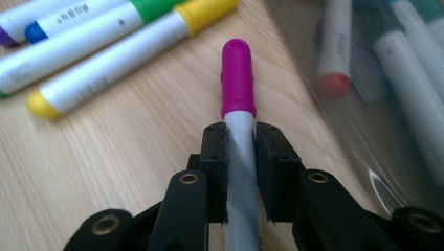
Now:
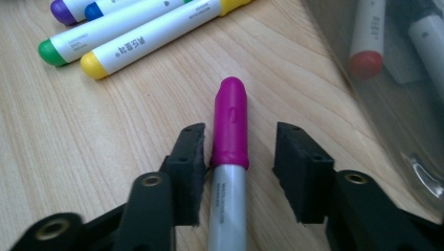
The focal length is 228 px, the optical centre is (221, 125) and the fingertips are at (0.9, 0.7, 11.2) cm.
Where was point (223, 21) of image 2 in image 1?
[191, 41]
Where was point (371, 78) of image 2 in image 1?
[338, 99]
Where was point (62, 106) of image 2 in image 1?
[4, 147]
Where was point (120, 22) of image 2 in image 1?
[69, 48]
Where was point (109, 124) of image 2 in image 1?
[62, 167]
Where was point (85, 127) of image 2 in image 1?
[33, 169]
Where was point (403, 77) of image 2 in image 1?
[371, 94]
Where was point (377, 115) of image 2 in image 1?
[345, 137]
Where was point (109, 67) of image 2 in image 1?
[63, 108]
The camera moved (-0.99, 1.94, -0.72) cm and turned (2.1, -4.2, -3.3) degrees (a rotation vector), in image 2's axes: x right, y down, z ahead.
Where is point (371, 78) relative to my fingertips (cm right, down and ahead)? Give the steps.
In image 1: (338, 99)
Lens distortion: small
Without the rotation = (338, 99) rotated by (-2.1, 4.2, 3.3) degrees = (361, 114)
Disparity in y = 114 - 78 = 36 px
Pixels from centre = 114 - 125 = -11 px
Depth = (focal length * move down - pixels from centre * move ahead) / disparity = (228 * 1.94 - (-11) * (-0.72)) / 36 = (442.32 - 7.92) / 36 = 434.4 / 36 = 12.1 cm
Right of the camera = (x - centre x) * depth / focal length = (371 - 221) * 12.1 / 228 = 8.0 cm
Down from the camera = (y - centre y) * depth / focal length = (78 - 125) * 12.1 / 228 = -2.5 cm
Offset = (right, down, depth) - fingertips = (8.0, -2.5, 12.1) - (0.9, 0.7, 11.2) = (7.1, -3.2, 0.9) cm
Would closing now pinch that exact spot? no
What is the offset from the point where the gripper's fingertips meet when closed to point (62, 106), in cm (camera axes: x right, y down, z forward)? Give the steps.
In image 1: (4, 147)
Lens distortion: small
Without the rotation = (4, 147) rotated by (-2.1, 4.2, 3.3) degrees = (32, 142)
Disparity in y = 142 - 106 = 36 px
Pixels from centre = 142 - 125 = 17 px
Depth = (focal length * move down - pixels from centre * move ahead) / disparity = (228 * 1.94 - 17 * (-0.72)) / 36 = (442.32 - (-12.24)) / 36 = 454.56 / 36 = 12.6 cm
Right of the camera = (x - centre x) * depth / focal length = (62 - 221) * 12.6 / 228 = -8.8 cm
Down from the camera = (y - centre y) * depth / focal length = (106 - 125) * 12.6 / 228 = -1.1 cm
Offset = (right, down, depth) - fingertips = (-8.8, -1.1, 12.6) - (0.9, 0.7, 11.2) = (-9.7, -1.8, 1.4) cm
Would closing now pinch that exact spot? no
